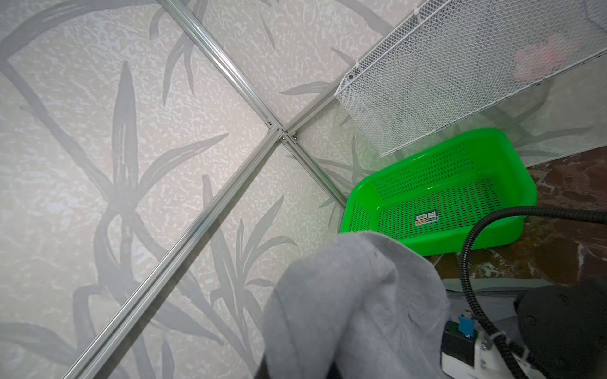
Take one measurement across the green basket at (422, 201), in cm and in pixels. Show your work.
Actual size ≈ 24.8 cm
Edges: (414, 155), (457, 251)
Size in pixels = √((457 - 414)² + (251 - 155)²) = 105 px
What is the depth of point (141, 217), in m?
0.407
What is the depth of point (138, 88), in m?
0.465
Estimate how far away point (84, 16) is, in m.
0.432
